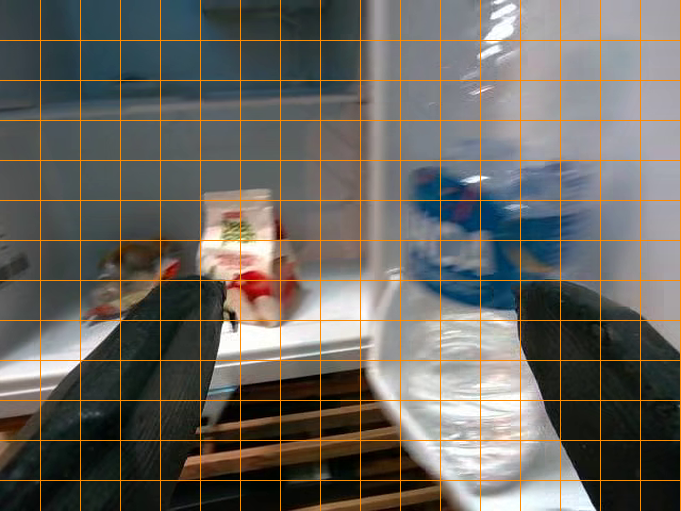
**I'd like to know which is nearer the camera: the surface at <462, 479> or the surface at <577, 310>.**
the surface at <577, 310>

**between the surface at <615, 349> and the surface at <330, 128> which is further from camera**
the surface at <330, 128>

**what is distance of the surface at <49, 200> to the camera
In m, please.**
~0.459 m

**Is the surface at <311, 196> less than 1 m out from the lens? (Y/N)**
Y

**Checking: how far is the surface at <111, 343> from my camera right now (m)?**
~0.067 m

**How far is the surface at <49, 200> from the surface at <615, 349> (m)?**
~0.533 m

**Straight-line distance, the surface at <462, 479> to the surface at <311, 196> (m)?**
~0.384 m

